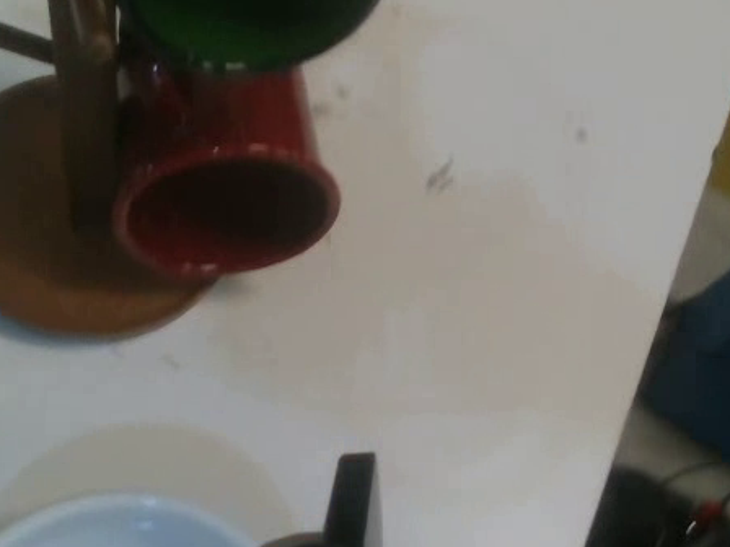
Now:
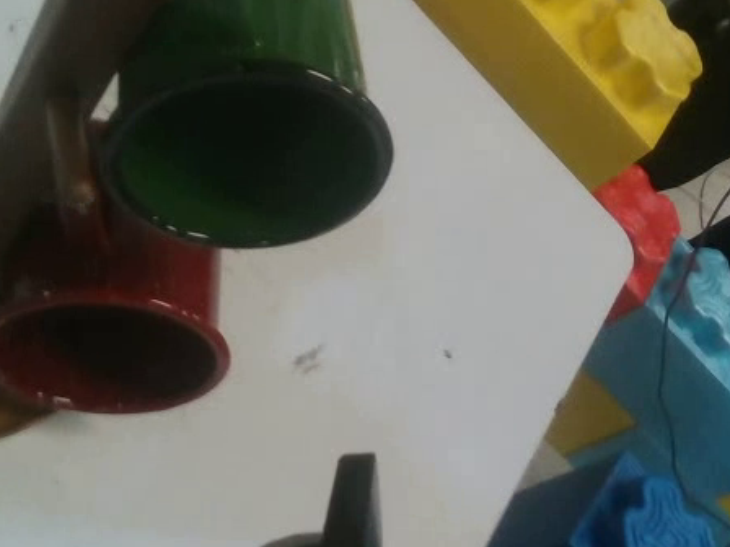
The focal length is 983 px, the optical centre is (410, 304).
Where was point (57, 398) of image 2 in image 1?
[205, 265]
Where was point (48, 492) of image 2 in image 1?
[233, 352]
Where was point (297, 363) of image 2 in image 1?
[430, 184]
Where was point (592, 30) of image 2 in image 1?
out of view
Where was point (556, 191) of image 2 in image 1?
out of view
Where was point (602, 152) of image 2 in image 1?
out of view
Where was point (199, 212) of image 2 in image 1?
[243, 43]
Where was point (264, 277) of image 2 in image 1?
[376, 111]
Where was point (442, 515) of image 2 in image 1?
[613, 290]
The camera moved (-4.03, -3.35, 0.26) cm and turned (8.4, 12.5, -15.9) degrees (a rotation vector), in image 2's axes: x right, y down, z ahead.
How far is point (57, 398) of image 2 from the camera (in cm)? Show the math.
Match in image 1: (205, 265)
Lens distortion: small
With the camera's turn undone = (205, 265) rotated by (-8.4, -12.5, 15.9) degrees = (-31, 320)
Shift in x = -31 − 57 = -88 px
Pixels from centre = -31 − 410 = -441 px
Depth = (focal length × move right − pixels from centre × move ahead) ÷ shift = (983 × (-4.03) − (-441) × 0.26) ÷ (-88) = (-3961.49 − (-114.66)) ÷ (-88) = -3846.83 ÷ (-88) = 43.7 cm
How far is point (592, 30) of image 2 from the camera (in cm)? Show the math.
Match in image 1: out of view, so can't triangulate
Depth ≈ 105.1 cm
